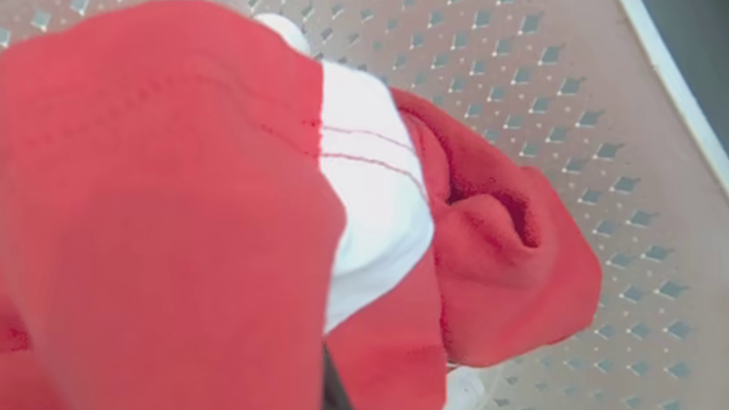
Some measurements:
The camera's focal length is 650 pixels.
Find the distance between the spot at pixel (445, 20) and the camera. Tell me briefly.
Maybe 9.8 inches.
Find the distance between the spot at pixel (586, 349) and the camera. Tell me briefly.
9.8 inches or so.
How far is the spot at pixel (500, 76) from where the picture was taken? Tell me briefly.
Maybe 9.8 inches.
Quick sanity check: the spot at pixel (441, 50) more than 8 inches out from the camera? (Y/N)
Y
